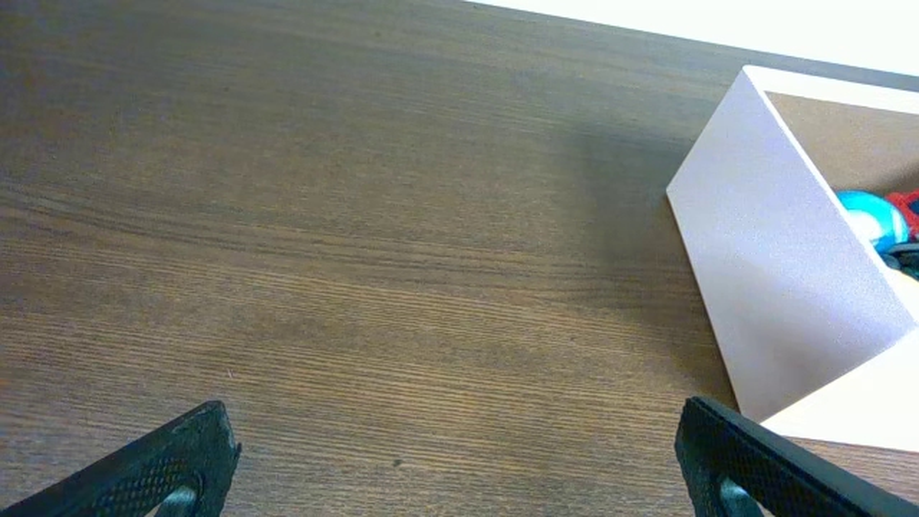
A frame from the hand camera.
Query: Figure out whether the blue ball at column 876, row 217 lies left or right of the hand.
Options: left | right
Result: right
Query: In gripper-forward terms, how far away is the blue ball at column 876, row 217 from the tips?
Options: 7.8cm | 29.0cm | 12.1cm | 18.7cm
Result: 18.7cm
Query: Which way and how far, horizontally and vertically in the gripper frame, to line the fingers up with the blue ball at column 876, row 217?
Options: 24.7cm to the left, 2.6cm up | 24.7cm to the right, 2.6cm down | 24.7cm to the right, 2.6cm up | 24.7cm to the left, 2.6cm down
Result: 24.7cm to the right, 2.6cm down
